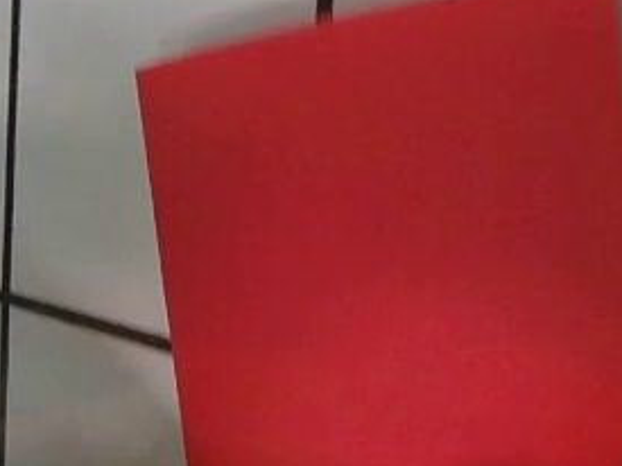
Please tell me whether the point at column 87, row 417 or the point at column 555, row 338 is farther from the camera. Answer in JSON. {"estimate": "point at column 87, row 417"}
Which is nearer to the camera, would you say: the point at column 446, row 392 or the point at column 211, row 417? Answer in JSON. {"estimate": "point at column 446, row 392"}
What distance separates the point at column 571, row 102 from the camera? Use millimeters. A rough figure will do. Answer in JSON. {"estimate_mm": 138}
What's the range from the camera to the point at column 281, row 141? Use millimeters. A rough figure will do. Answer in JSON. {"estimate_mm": 172}
